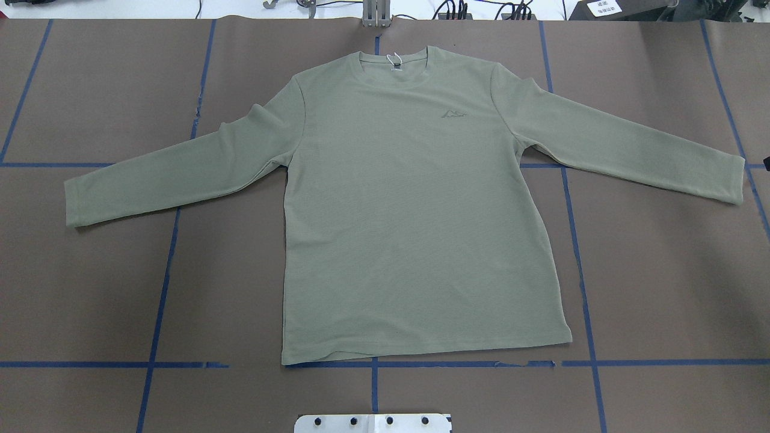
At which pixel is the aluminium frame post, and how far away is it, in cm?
(375, 13), 99.2 cm
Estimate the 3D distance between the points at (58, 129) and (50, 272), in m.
0.329
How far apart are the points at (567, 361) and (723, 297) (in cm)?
34.1
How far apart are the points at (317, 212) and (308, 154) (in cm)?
13.4
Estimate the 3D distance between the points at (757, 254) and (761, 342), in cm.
17.4
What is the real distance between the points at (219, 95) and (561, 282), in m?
0.834
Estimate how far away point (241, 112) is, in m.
0.939
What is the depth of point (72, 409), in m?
0.723
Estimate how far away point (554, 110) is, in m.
0.946
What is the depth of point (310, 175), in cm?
88.8
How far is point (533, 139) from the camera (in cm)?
91.0
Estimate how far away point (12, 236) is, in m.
0.825
